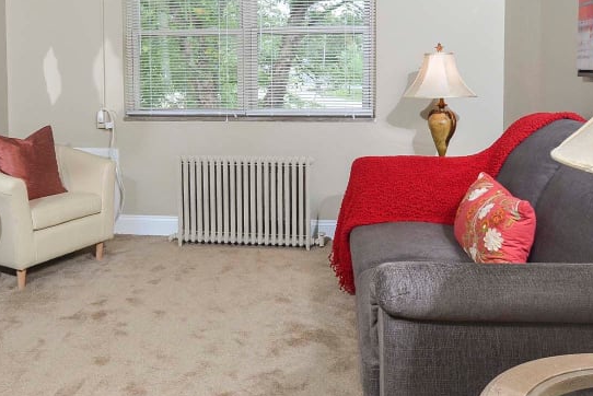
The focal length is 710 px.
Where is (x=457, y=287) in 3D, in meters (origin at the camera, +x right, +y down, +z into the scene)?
(0.35, 0.20, 1.63)

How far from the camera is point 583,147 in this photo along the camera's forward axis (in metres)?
1.12

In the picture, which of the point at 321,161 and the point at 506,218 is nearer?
the point at 506,218

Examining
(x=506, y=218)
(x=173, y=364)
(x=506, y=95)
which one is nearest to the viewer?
(x=506, y=218)

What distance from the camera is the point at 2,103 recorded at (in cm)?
508

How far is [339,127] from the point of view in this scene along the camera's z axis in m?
4.97

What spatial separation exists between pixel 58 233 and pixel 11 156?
0.53 m

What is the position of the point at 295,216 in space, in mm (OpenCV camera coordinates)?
(-10, 120, 4881)

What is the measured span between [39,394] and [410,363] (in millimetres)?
1619

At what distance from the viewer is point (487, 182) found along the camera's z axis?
2897 mm

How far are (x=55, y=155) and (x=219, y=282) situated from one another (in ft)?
4.41

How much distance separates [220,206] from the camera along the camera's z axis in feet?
16.1

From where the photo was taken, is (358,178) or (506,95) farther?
(506,95)

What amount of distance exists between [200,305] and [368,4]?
242cm

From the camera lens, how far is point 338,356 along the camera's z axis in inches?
121

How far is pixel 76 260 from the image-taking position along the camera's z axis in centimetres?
447

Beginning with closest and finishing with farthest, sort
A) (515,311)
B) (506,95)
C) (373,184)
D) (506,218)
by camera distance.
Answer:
(515,311) → (506,218) → (373,184) → (506,95)

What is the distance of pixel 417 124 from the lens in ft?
16.2

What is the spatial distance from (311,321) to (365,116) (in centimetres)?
191

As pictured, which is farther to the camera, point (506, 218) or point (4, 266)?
point (4, 266)

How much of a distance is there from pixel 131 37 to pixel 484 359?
4.05 meters

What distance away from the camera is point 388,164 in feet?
11.7

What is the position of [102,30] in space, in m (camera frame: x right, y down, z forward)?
(-1.43, -1.24, 5.04)
